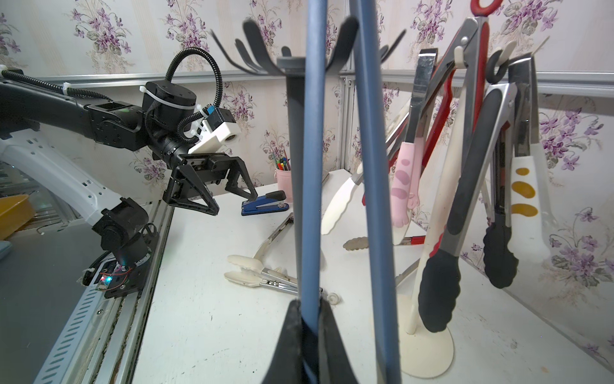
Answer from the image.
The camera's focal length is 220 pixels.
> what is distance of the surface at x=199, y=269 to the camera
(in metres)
0.526 metres, roughly.
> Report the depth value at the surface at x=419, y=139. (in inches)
Looks like 9.3 inches.
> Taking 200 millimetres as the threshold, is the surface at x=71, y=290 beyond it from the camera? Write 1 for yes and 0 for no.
1
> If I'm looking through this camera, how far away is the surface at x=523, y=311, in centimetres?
Maybe 42.5 centimetres.
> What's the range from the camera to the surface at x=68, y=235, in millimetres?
I'd estimate 640 millimetres.
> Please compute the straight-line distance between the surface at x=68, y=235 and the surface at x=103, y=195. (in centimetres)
Roughly 35.3 centimetres in a straight line.
